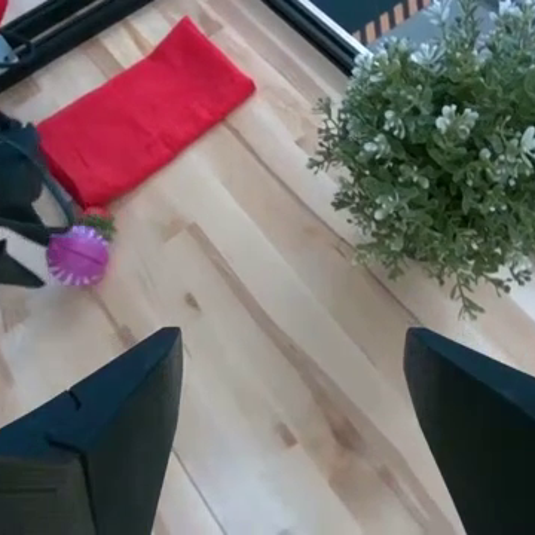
For pointing straight at the potted plant, is the needed shift up or down in the camera frame? Answer in a sentence.
Aiming the end effector at the potted plant requires, in the camera image, a move up.
Find the depth of the potted plant. Answer in a sentence.
The picture puts the potted plant at a depth of 0.251 meters.
Relative to the TCP, is the potted plant off to the right?
Yep.
